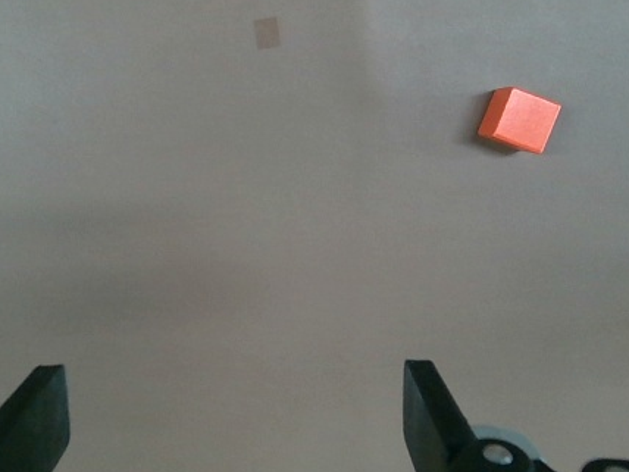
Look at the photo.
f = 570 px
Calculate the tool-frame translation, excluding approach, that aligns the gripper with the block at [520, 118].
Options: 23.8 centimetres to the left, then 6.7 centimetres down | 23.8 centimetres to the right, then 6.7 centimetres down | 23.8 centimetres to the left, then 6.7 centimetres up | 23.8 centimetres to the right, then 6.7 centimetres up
23.8 centimetres to the right, then 6.7 centimetres up

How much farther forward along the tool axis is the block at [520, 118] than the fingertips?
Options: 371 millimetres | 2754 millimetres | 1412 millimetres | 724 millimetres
371 millimetres

